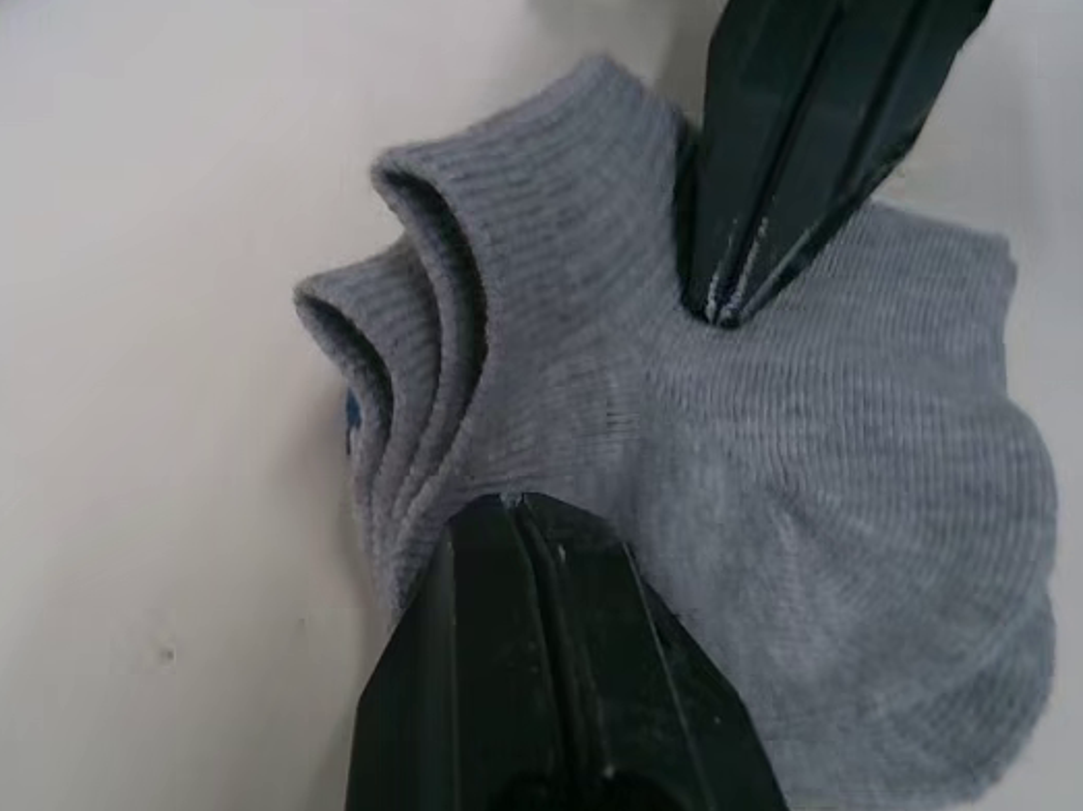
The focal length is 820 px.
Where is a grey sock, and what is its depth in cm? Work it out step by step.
Location: (825, 478)
Opposite edges: (359, 265), (1045, 591)
Apparent size = sqrt((1045 - 359)**2 + (591 - 265)**2) = 760 px
Real size ~ 8.7 cm
Distance = focal length * real size / apparent size = 820 * 8.7 / 760 = 9.4 cm
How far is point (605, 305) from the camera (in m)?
0.107
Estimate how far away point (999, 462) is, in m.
0.101
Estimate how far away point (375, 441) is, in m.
0.093
